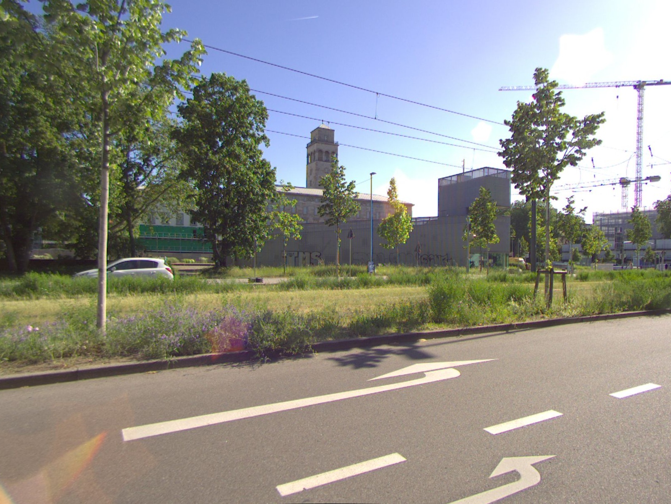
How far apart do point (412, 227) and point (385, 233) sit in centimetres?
1026

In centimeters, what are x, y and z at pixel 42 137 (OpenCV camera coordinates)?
(-1906, -715, 2689)

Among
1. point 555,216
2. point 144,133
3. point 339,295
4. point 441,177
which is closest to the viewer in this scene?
point 144,133

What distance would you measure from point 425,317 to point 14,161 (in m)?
27.5

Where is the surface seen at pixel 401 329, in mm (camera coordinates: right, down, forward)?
(1126, 1247, 6974)

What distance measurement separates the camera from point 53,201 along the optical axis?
2612 centimetres

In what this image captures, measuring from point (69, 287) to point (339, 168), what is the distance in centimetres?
1239

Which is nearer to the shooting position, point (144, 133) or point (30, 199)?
point (144, 133)

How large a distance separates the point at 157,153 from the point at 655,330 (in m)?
43.1

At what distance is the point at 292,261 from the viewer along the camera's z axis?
140ft

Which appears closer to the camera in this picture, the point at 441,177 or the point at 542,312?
the point at 542,312

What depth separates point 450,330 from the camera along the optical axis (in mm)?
7517

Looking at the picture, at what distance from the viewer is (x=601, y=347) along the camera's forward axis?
255 inches

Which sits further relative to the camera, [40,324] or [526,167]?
[526,167]

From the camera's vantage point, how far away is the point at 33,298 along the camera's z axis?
10.8 metres

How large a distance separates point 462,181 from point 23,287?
2144 inches

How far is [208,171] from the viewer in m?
34.4

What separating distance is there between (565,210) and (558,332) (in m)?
28.1

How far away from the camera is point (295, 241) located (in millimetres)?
42761

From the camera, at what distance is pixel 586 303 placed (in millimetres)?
10526

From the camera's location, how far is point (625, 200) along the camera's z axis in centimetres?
3658

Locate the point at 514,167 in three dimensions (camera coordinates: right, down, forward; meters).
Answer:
(4.87, -2.20, 11.25)

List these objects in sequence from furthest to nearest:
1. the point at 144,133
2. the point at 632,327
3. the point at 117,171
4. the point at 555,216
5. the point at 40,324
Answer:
1. the point at 555,216
2. the point at 117,171
3. the point at 632,327
4. the point at 40,324
5. the point at 144,133
